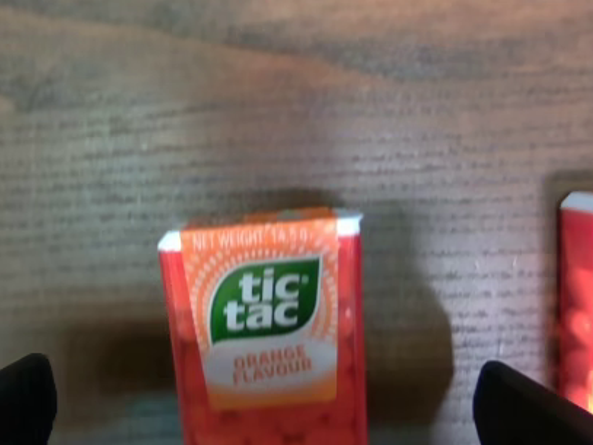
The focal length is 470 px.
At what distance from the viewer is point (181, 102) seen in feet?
0.326

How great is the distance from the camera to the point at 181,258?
0.087 meters

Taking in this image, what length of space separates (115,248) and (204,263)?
2.7cm

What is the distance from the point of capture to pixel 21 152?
9.7 centimetres

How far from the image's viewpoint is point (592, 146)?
10.9cm

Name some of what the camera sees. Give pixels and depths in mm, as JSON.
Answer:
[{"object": "orange candy box", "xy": [265, 345], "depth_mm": 90}]

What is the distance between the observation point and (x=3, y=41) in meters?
0.094

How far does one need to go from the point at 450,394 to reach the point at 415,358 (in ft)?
0.040

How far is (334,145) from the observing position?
10.3 centimetres

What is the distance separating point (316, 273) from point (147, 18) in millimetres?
64

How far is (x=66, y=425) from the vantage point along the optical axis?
10.5 centimetres

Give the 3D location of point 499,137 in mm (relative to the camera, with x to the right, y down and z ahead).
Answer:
(44, -18, 107)

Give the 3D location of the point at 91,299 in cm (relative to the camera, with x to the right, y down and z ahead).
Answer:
(-4.6, 1.7, 10.2)

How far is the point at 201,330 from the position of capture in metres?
0.089

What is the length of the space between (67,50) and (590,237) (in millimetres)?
114
